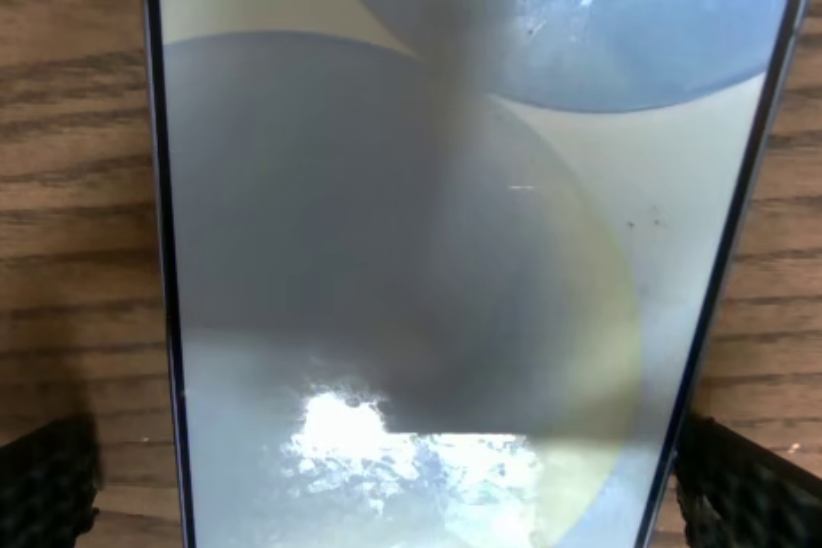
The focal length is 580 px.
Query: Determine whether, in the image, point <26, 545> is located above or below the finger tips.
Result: Below.
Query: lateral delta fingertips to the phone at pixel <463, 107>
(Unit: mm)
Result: Right by 12 mm.
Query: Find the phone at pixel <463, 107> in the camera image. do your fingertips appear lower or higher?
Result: Lower.
